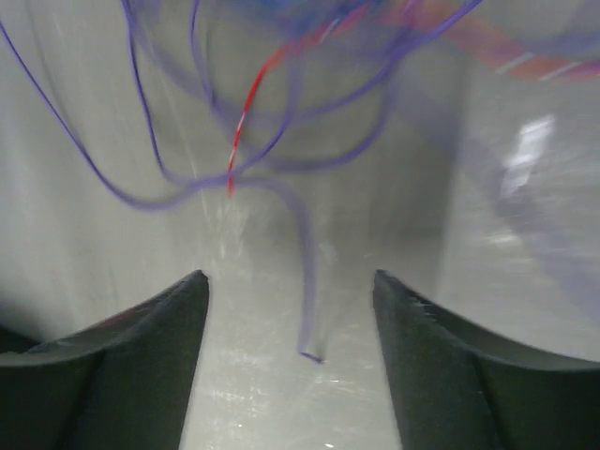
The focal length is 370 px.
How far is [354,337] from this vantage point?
173mm

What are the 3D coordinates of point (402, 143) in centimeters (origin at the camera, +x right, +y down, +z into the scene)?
(3.8, -3.2, 13.7)

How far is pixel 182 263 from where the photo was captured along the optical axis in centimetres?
18.9

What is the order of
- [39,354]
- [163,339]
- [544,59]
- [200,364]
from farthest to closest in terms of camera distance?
[200,364], [544,59], [163,339], [39,354]

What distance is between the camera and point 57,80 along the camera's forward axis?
0.564 feet

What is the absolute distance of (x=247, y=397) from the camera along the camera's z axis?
8.22 inches

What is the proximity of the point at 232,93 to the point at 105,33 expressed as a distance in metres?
0.06

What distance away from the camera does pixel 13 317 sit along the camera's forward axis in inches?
9.77

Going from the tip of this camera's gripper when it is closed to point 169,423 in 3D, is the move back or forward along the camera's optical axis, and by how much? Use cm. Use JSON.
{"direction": "back", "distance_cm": 4.8}

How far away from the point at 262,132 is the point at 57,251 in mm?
150

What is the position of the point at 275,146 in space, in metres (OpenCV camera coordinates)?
(-0.010, -0.034, 0.152)

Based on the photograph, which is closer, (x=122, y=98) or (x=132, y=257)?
(x=122, y=98)

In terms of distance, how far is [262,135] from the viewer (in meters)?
0.15

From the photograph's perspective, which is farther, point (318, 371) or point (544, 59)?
point (318, 371)

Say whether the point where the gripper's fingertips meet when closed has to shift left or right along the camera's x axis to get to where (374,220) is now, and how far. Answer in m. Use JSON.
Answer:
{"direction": "right", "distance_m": 0.034}

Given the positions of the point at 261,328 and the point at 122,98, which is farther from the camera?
the point at 261,328

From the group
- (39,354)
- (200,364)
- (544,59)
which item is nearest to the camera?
(39,354)

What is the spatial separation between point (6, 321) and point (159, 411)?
231 millimetres

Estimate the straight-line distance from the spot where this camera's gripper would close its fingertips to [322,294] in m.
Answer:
0.03

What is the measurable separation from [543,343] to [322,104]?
131mm

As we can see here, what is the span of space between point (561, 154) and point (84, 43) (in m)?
0.20

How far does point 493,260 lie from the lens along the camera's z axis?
14.2cm

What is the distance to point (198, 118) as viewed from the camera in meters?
0.16

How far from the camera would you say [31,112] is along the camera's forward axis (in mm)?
183

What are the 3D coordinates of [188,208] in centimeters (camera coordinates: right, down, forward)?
(-5.3, -0.9, 17.5)

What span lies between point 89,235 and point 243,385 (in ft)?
0.39

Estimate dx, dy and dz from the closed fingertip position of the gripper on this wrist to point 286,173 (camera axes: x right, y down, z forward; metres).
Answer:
(-0.002, -0.043, 0.006)
